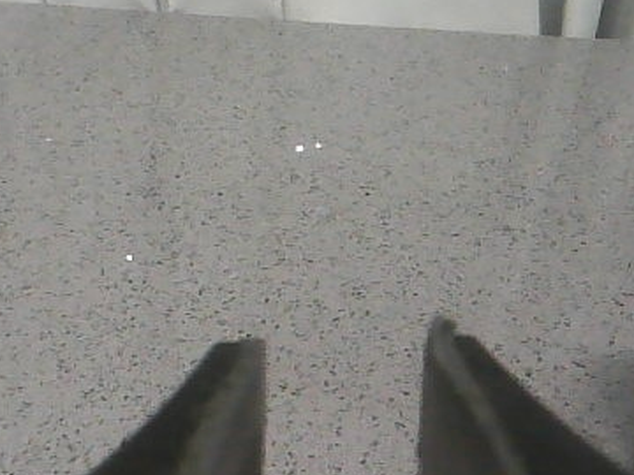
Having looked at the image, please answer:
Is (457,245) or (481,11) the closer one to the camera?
(457,245)

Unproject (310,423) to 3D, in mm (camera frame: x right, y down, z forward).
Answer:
(-2, 74, 352)

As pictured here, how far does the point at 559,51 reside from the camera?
2.032ft

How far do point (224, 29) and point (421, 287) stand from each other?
0.308 metres

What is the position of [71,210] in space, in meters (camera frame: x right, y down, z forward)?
(-0.129, -0.015, 0.459)

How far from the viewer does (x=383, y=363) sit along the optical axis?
1.238 feet

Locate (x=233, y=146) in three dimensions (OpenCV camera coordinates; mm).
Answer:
(-50, -54, 511)

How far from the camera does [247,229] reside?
1.472ft

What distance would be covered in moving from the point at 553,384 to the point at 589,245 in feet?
0.336

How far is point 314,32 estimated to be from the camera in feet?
2.083

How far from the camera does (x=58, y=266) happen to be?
0.424 meters

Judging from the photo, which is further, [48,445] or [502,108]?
[502,108]

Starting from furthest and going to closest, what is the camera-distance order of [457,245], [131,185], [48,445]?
[131,185], [457,245], [48,445]

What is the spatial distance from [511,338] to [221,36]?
34.2 cm

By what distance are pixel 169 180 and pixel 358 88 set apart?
0.155 metres

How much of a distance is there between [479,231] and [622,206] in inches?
3.40

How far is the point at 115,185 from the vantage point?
47.7cm

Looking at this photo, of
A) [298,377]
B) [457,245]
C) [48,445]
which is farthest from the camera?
[457,245]

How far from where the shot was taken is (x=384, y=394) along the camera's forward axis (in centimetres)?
36.3

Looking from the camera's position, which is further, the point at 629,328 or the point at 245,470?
the point at 629,328

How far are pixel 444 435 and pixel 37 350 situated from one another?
0.310 meters

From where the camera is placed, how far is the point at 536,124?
1.768ft

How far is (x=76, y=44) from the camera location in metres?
0.610
